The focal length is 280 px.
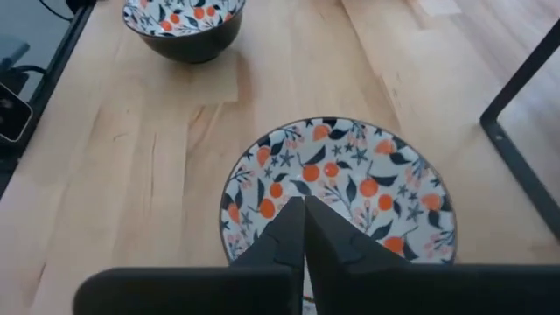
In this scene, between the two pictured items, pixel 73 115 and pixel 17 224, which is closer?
pixel 17 224

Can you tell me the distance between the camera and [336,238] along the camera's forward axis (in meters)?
0.071

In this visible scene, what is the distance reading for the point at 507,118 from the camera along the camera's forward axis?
244 mm

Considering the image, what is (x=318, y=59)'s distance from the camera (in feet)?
0.986

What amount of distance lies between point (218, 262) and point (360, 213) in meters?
0.100

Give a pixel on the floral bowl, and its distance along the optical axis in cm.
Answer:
(350, 187), 19.6 cm

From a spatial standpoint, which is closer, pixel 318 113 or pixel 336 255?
pixel 336 255

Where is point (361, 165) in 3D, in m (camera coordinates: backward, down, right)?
(-0.190, 0.004, 0.056)

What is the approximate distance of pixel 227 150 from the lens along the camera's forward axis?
24.1cm

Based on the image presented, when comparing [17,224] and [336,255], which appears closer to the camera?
[336,255]

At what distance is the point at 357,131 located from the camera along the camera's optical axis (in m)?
0.179

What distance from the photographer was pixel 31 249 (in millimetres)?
202

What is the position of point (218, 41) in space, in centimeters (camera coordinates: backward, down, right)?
(-26.7, -11.1, -5.6)

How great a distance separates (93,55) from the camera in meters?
0.328

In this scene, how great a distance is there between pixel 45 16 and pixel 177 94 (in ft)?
0.863

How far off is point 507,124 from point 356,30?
18.0cm

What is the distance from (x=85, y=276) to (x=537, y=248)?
30.0cm

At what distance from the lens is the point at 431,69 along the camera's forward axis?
11.12 inches
